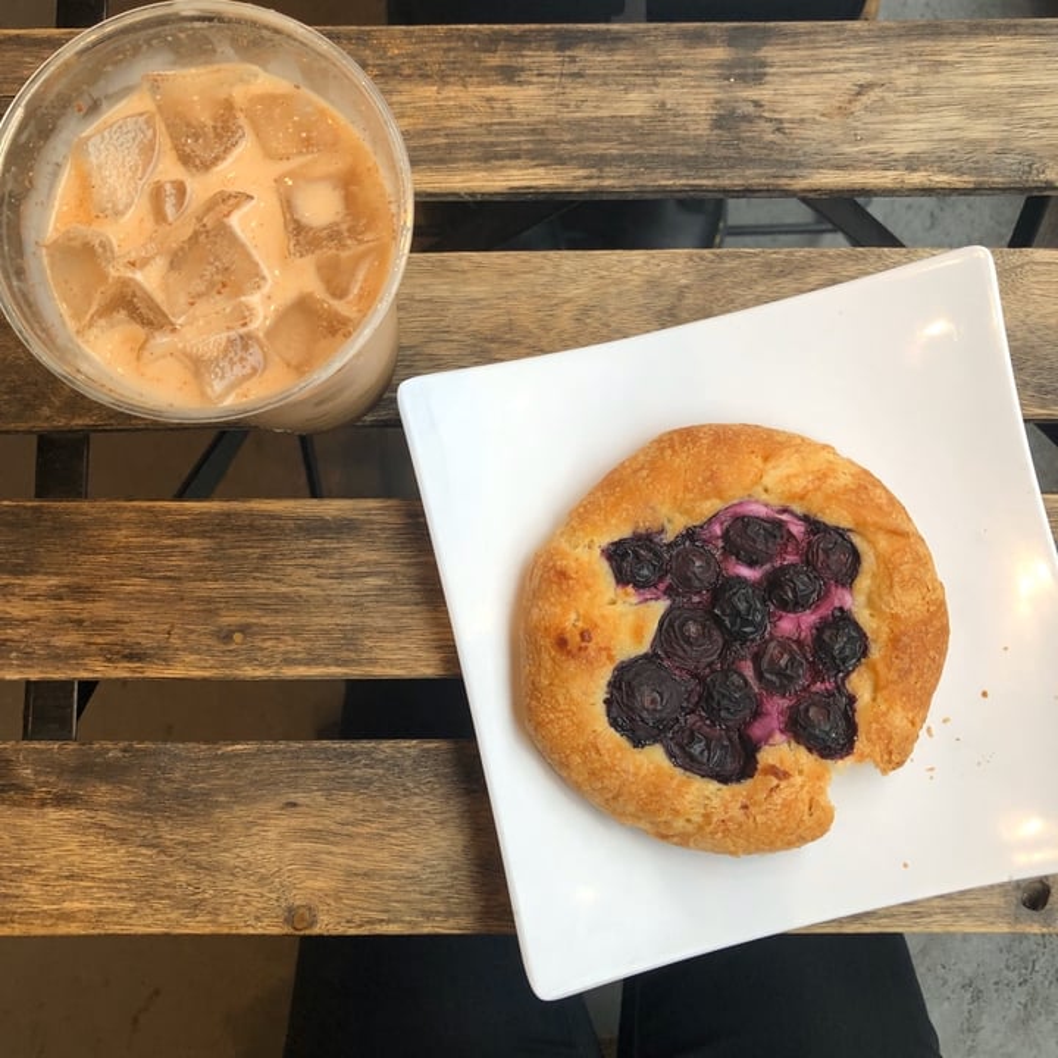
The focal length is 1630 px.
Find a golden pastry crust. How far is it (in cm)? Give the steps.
Location: (625, 628)
Endpoints: (545, 757), (901, 507)
Apparent size = sqrt((901 - 545)^2 + (757 - 507)^2) = 435 px
Physical size ≈ 10.5 cm
Depth = focal length * physical size / apparent size = 1630 * 10.5 / 435 = 39.3 cm
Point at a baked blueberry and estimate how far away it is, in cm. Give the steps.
Location: (710, 750)
Endpoints: (667, 733), (756, 769)
Apparent size = sqrt((756 - 667)^2 + (769 - 733)^2) = 96 px
Physical size ≈ 2.3 cm
Depth = focal length * physical size / apparent size = 1630 * 2.3 / 96 = 39.1 cm
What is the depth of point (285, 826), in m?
0.42
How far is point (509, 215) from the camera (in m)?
0.51
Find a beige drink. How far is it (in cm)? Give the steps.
Location: (221, 240)
Endpoints: (74, 149), (394, 346)
Apparent size = sqrt((394 - 74)^2 + (346 - 149)^2) = 376 px
Physical size ≈ 8.8 cm
Depth = focal length * physical size / apparent size = 1630 * 8.8 / 376 = 38.1 cm
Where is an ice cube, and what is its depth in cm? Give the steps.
Location: (185, 227)
Endpoints: (121, 265), (244, 191)
Apparent size = sqrt((244 - 121)^2 + (265 - 191)^2) = 144 px
Physical size ≈ 3.4 cm
Depth = focal length * physical size / apparent size = 1630 * 3.4 / 144 = 38.5 cm
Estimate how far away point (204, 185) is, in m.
0.39
